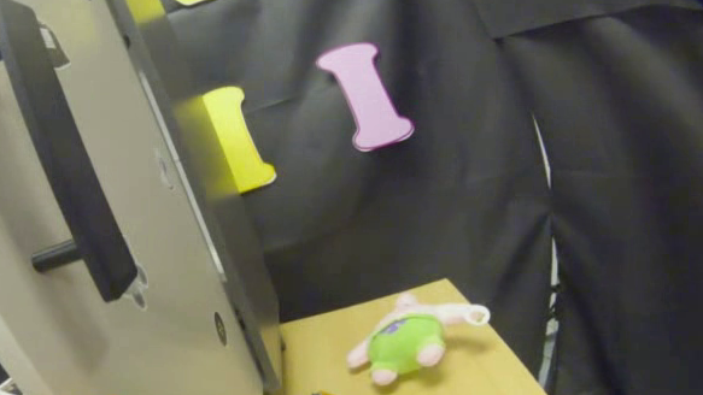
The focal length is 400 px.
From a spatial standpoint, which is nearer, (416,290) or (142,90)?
(142,90)

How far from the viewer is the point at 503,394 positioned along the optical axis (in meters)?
0.459

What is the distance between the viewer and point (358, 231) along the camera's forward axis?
813 millimetres

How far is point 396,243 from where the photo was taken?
822 mm

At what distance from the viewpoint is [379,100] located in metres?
0.790

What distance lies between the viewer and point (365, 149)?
797mm

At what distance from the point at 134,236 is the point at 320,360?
0.499m

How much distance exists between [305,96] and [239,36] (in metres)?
0.221

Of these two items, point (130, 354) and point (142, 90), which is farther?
point (142, 90)

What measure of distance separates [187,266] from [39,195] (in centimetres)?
19.8

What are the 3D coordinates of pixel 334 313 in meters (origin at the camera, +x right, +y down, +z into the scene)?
(-0.026, 0.268, 0.761)

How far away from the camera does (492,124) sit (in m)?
0.811

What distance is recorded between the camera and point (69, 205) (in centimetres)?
10.2

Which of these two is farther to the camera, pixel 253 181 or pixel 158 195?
pixel 253 181

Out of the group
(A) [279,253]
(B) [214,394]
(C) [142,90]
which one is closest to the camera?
(B) [214,394]

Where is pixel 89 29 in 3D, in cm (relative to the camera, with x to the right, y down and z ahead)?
(-20.7, -18.3, 25.4)

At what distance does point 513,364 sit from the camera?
20.31 inches

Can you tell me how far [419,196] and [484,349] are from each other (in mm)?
376

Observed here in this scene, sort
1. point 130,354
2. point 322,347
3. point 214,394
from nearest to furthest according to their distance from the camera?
point 130,354
point 214,394
point 322,347

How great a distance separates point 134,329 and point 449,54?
840mm

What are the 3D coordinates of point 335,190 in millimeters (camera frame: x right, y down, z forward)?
(-32, -15, 802)

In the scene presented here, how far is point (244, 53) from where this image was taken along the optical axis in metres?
0.777

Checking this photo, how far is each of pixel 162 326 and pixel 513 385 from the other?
50.2 cm
